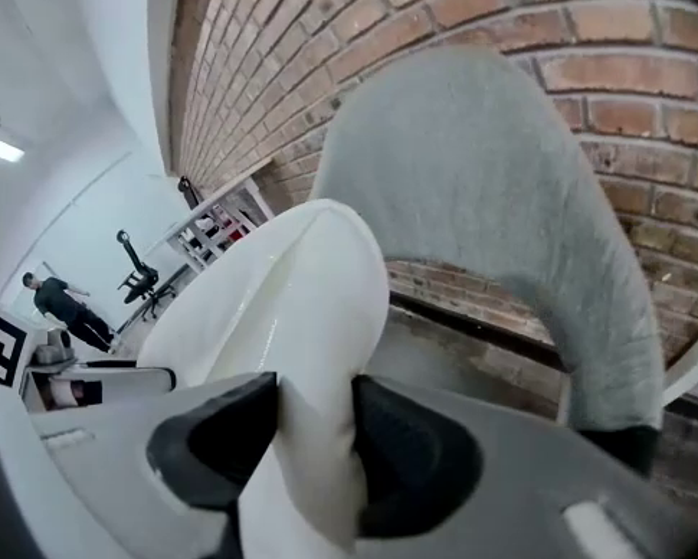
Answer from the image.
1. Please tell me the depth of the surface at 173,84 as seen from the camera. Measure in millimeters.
It's roughly 673 mm from the lens.
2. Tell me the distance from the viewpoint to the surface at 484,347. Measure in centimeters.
69.5 cm.
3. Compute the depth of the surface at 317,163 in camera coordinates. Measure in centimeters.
It's about 61.8 cm away.
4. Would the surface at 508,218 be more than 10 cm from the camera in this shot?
Yes
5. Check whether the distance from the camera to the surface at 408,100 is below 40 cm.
Yes
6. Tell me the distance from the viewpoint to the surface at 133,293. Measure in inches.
Around 77.1 in.
